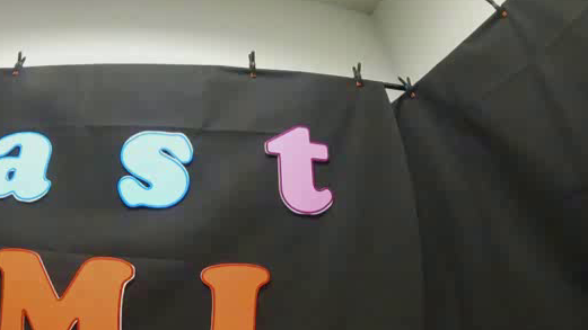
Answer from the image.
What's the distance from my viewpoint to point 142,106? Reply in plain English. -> Point 142,106 appears at a camera distance of 33.3 inches.
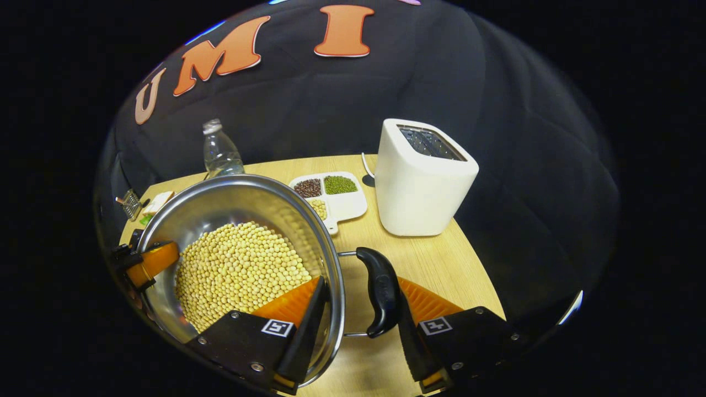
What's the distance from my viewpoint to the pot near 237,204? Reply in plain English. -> The pot near 237,204 appears at a camera distance of 8.0 inches.
